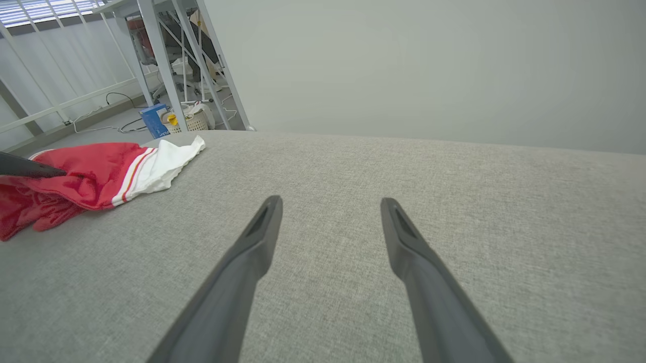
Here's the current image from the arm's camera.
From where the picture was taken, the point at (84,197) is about 25.8cm away.
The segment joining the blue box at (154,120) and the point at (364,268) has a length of 161.0cm.
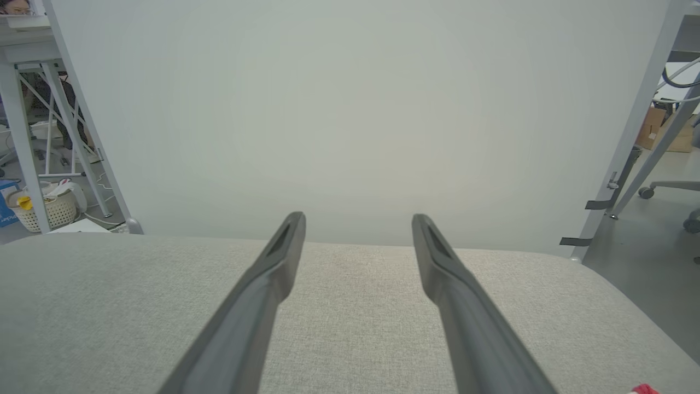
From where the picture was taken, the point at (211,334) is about 6.1cm away.
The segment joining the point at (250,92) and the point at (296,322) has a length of 42.7cm.
